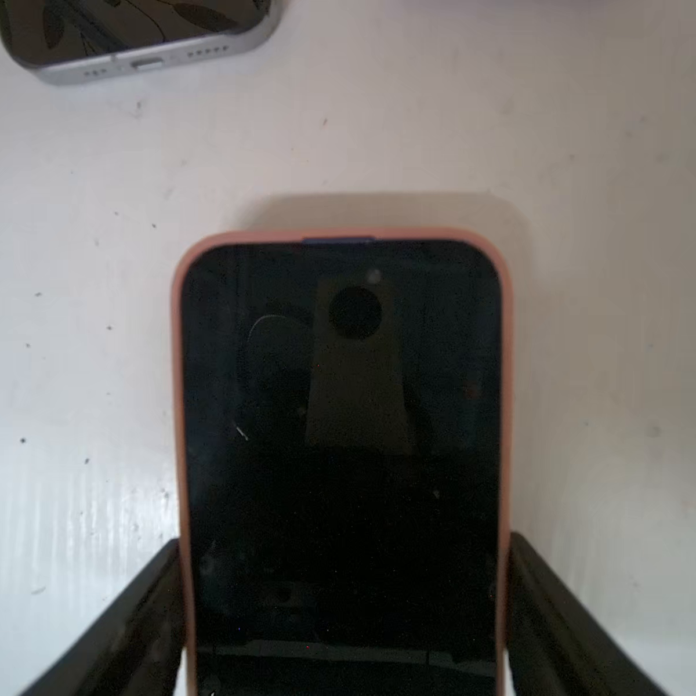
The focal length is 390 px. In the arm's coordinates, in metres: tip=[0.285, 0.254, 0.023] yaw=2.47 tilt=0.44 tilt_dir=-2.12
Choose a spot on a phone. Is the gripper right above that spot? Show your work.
Phone: at (299, 586)
Going straight down, the gripper lands at: (338, 562)
Offset right in the picture ≈ -0.008 m
Offset up in the picture ≈ -0.003 m
Picture right, in the arm's axes = (cos(yaw), sin(yaw)) = (cos(2.47), sin(2.47)) = (-0.783, 0.622)
Picture up, in the arm's axes = (-sin(yaw), cos(yaw)) = (-0.622, -0.783)
Move = offset right × picture right + offset up × picture up = -0.008 × (-0.783, 0.622) + (-0.003) × (-0.622, -0.783) = (0.008, -0.003) m
Target = tip + move = (0.285, 0.254) + (0.008, -0.003) = (0.293, 0.251) m
Length of the move = √(0.008² + (-0.003)²) = 0.009 m
Lined up (within 0.02 m)? 0.009 < 0.02, so yes
